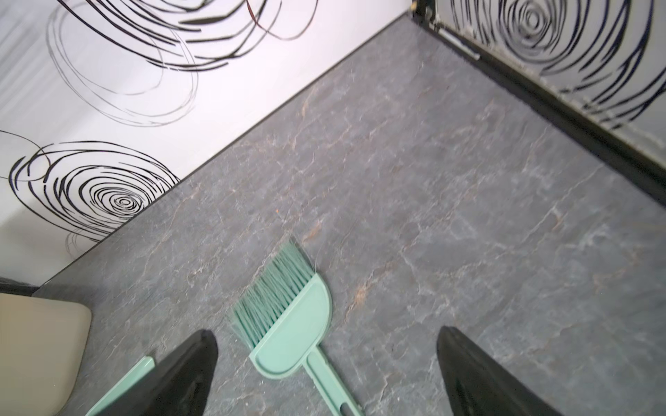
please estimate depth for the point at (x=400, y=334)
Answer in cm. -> 22.5 cm
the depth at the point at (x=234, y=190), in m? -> 0.425 m
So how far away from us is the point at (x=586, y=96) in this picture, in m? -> 0.263 m
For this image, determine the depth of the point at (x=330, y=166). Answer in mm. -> 348 mm
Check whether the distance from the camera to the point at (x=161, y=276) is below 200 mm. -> no
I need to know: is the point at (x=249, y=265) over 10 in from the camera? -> yes
